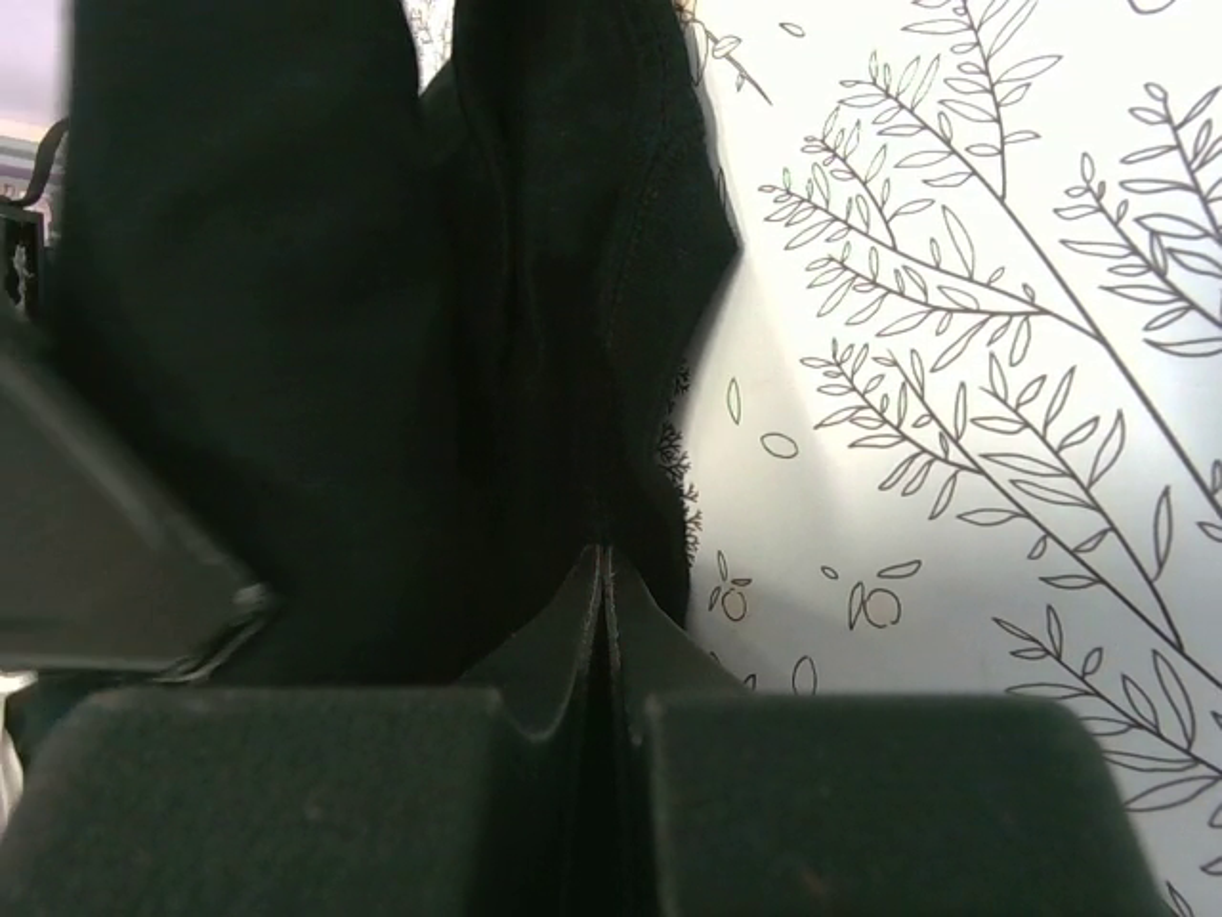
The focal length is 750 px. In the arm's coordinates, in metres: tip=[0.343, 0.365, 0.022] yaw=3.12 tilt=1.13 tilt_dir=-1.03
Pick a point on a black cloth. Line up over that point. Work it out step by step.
Black cloth: pixel (384, 319)
Spot straight below the gripper: (604, 563)
Gap right in the image ≈ -0.003 m
Gap up in the image ≈ 0.043 m
Image right, in the arm's axes = (cos(yaw), sin(yaw)) = (cos(3.12), sin(3.12)) = (-1.000, 0.022)
Image up, in the arm's axes = (-sin(yaw), cos(yaw)) = (-0.022, -1.000)
Move = gap right * image right + gap up * image up = -0.003 * (-1.000, 0.022) + 0.043 * (-0.022, -1.000) = (0.002, -0.043) m
Target = tip + move = (0.343, 0.365) + (0.002, -0.043) = (0.345, 0.322) m
Distance to move = sqrt(0.002^2 + (-0.043)^2) = 0.043 m
Lined up before the move (within 0.02 m)? 0.043 >= 0.02, so no
